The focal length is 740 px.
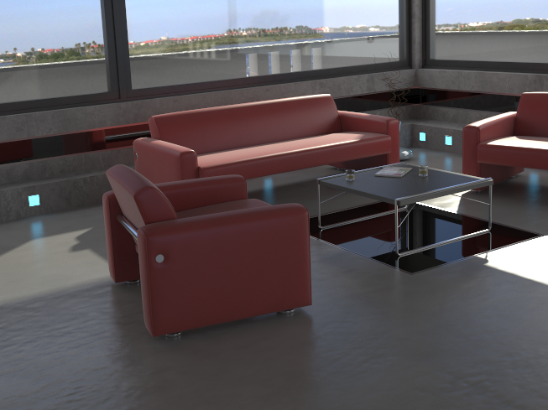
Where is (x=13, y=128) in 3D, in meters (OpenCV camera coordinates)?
(-2.57, -0.75, 7.17)

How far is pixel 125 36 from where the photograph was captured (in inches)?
305

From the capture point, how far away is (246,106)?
7.77 metres

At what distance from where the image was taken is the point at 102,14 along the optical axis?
761cm

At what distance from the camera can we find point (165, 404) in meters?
3.62

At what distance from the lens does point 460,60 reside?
9.60 meters

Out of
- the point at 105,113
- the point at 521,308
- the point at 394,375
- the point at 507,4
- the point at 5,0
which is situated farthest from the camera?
the point at 507,4

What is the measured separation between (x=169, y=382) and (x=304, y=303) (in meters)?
1.11

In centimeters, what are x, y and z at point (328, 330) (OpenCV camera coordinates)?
(31, 72, 439)

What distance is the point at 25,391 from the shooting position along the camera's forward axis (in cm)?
376

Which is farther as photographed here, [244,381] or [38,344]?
[38,344]

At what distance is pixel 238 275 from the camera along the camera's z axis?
4386 millimetres

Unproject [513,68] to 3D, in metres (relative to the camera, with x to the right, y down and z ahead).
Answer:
(2.82, -1.62, 8.97)

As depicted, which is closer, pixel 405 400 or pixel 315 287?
pixel 405 400

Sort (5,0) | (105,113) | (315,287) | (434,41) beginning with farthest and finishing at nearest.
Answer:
(434,41) > (105,113) > (5,0) > (315,287)

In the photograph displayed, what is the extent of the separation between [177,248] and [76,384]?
0.90 metres

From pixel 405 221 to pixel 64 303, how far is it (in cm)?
302

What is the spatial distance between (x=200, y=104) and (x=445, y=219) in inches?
124

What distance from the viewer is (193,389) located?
12.3 ft

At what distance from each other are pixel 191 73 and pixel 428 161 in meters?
2.96

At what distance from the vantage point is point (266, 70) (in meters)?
8.90

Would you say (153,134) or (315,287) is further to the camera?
(153,134)

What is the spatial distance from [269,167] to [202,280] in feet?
9.10
